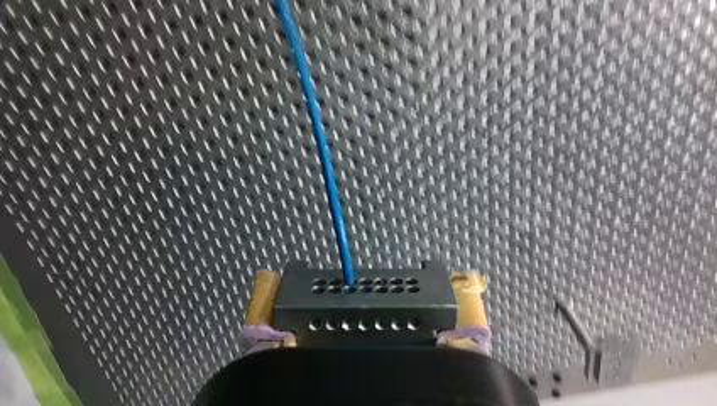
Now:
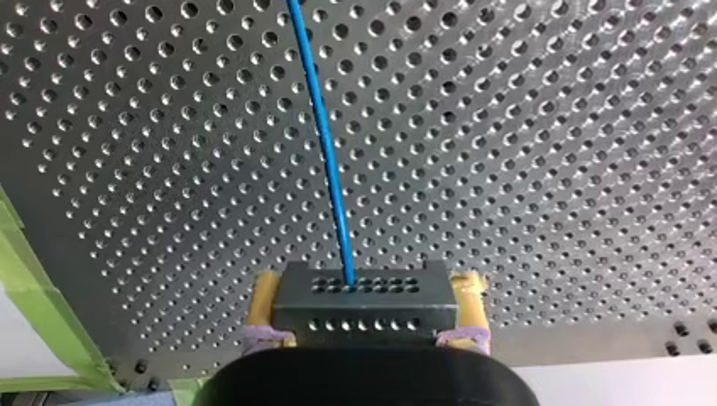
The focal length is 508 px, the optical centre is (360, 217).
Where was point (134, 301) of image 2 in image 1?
[129, 397]
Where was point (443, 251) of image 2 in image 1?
hidden
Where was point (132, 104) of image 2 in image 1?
[129, 265]
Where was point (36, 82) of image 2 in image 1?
[68, 258]
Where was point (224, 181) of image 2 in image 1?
[189, 308]
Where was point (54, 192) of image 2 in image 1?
[76, 324]
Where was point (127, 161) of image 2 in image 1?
[125, 300]
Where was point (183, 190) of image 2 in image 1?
[162, 315]
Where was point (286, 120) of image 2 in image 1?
[227, 267]
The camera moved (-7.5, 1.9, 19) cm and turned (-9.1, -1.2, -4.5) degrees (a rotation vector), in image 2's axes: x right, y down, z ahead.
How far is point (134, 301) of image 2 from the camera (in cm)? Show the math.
In image 1: (129, 397)
Lens distortion: small
Corrected for the turn = (129, 397) rotated by (9.1, 1.2, 4.5) degrees = (141, 292)
Parallax in y = 292 - 301 = -9 px, too small to triangulate
Estimated depth ~ 42.4 cm
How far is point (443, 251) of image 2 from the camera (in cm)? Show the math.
In image 1: hidden, so can't triangulate
Estimated depth ~ 39.3 cm
